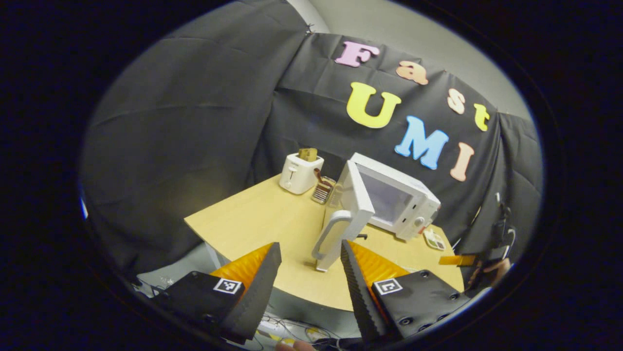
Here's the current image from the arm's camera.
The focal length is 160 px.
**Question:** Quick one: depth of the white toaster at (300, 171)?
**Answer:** 66.8 cm

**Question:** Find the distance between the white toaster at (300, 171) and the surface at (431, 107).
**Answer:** 105.9 cm

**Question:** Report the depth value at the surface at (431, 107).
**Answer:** 74.2 cm

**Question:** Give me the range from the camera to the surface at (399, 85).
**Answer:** 77.6 cm

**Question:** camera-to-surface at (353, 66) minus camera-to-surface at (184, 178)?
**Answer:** 21.1 cm

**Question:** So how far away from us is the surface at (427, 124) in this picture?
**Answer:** 80.4 cm

